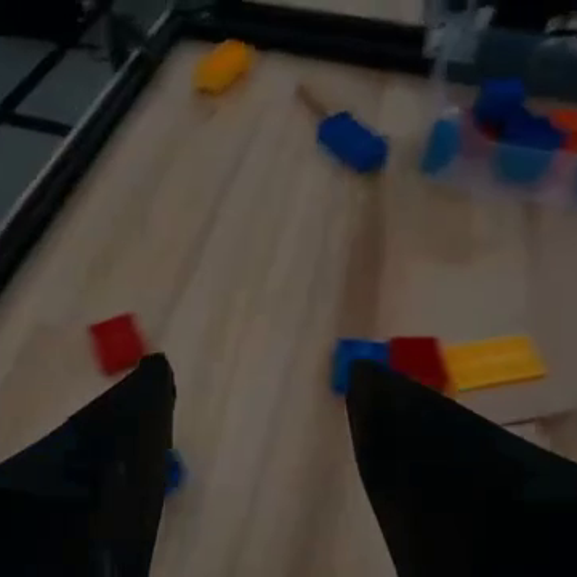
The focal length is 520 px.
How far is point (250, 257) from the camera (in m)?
0.42
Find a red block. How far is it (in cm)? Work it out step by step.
Position in the image: (117, 342)
Edges: (95, 352), (140, 336)
Apparent span = √((140 − 95)² + (352 − 336)²) = 48 px
Actual span ≈ 3.2 cm
Distance from the camera = focal length × actual span ÷ apparent span = 520 × 3.2 ÷ 48 = 34.7 cm
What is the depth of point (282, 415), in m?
0.34
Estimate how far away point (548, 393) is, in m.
0.33
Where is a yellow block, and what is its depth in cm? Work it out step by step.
Position in the image: (496, 361)
Edges: (491, 340), (498, 384)
Apparent span = √((498 − 491)² + (384 − 340)²) = 45 px
Actual span ≈ 3.0 cm
Distance from the camera = focal length × actual span ÷ apparent span = 520 × 3.0 ÷ 45 = 34.7 cm
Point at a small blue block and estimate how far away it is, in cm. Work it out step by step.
Position in the image: (353, 143)
Edges: (321, 121), (384, 164)
Apparent span = √((384 − 321)² + (164 − 121)²) = 76 px
Actual span ≈ 7.3 cm
Distance from the camera = focal length × actual span ÷ apparent span = 520 × 7.3 ÷ 76 = 49.9 cm
